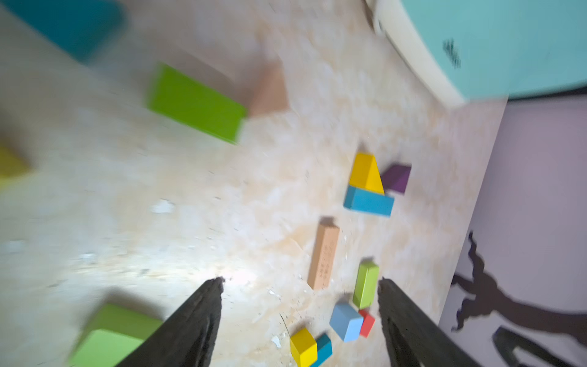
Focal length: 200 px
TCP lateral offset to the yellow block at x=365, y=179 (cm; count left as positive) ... -8.8
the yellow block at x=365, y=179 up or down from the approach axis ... down
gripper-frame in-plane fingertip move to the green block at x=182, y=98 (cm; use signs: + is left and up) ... [7.6, 7.0]
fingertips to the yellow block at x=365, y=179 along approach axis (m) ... 0.163
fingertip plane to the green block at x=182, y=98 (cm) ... 8.1
